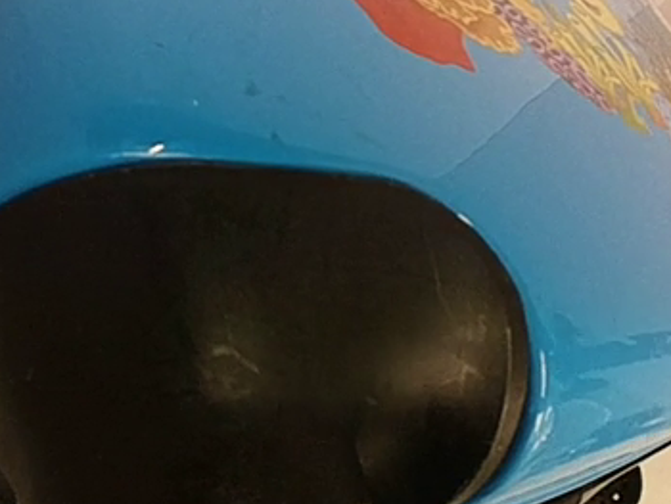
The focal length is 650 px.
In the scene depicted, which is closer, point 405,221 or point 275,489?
point 275,489

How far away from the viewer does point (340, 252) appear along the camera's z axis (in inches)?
3.02

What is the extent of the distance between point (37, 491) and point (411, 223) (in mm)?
55

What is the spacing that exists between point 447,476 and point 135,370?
4.3cm

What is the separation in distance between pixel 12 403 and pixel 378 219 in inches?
1.90

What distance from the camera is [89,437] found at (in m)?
0.060

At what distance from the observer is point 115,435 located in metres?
0.060

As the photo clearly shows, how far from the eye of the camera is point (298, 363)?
6.9 centimetres

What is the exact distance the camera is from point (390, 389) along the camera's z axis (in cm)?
7.5

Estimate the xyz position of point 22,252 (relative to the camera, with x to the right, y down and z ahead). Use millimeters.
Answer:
(-33, 0, 63)

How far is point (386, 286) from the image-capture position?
79mm

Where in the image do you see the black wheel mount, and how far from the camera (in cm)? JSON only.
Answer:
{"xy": [221, 376], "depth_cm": 6.4}

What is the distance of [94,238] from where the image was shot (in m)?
0.064

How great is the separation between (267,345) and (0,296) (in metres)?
0.029

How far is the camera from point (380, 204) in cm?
8.3

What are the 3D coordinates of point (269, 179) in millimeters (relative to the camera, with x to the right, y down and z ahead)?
(-8, -8, 75)
